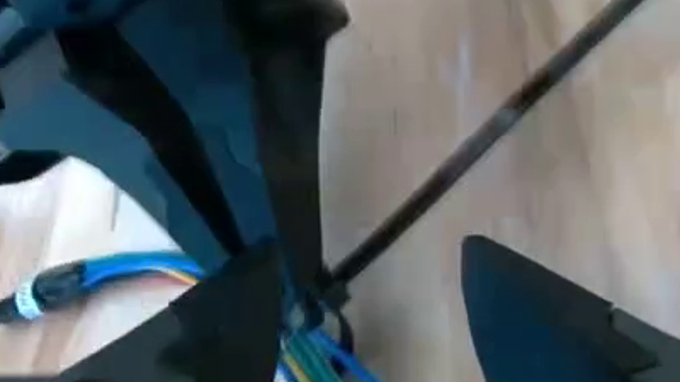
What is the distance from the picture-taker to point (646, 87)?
115 mm

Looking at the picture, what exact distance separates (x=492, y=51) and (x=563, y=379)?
0.299ft

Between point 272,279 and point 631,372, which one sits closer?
point 631,372

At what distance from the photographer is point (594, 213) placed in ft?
0.369

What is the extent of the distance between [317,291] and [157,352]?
0.061 meters

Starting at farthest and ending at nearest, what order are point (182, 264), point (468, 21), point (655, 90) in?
point (182, 264) → point (468, 21) → point (655, 90)

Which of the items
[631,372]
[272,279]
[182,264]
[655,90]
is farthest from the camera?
[182,264]

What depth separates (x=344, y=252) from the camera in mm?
145

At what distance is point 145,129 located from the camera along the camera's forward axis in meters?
0.104

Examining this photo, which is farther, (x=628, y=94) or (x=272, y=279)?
(x=628, y=94)

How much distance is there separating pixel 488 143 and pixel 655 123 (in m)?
0.035

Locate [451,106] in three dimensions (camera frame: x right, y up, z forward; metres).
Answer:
(0.028, 0.022, 0.141)

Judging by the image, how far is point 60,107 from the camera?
10.7 centimetres

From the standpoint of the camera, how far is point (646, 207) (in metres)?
0.107

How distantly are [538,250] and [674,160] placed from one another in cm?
3.1

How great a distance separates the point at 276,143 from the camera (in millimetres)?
111

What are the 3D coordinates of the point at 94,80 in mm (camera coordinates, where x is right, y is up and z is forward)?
(-48, 21, 105)

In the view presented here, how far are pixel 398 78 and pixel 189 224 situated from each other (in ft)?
0.251

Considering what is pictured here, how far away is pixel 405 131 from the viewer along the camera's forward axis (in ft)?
0.482

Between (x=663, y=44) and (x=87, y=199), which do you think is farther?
(x=87, y=199)

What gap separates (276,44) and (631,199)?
0.078 metres

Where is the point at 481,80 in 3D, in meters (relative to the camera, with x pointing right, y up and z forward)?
(0.036, 0.028, 0.139)

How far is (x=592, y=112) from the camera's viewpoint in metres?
0.120
